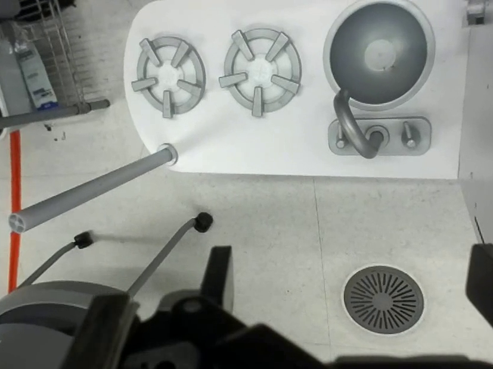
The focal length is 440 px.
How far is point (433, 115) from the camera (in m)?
0.669
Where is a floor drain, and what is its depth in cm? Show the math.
Location: (383, 299)
Edge pixels: (343, 295), (423, 303)
Apparent span = sqrt((423 - 343)**2 + (303 - 295)**2) = 80 px
True span ~ 23.2 cm
Distance = focal length * true span / apparent span = 440 * 23.2 / 80 = 127.6 cm
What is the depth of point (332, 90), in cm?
70.4
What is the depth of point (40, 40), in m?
1.229
